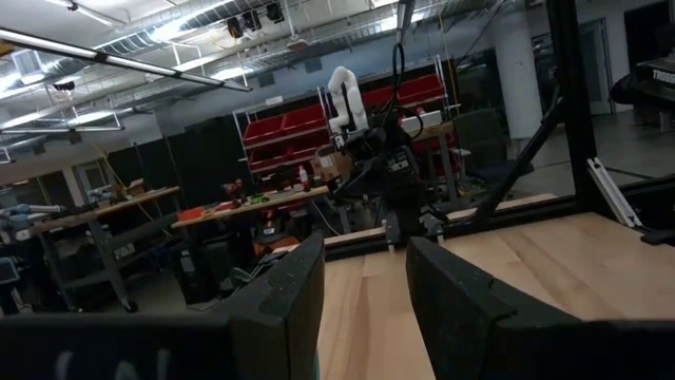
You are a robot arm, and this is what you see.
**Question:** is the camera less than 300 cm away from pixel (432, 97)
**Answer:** no

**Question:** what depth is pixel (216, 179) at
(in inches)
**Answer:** 173.0

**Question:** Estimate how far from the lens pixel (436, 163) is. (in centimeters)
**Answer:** 333.5

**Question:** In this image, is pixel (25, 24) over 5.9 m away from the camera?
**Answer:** no

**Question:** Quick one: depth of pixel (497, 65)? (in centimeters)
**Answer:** 466.8

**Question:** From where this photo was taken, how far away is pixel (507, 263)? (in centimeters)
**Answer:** 59.5

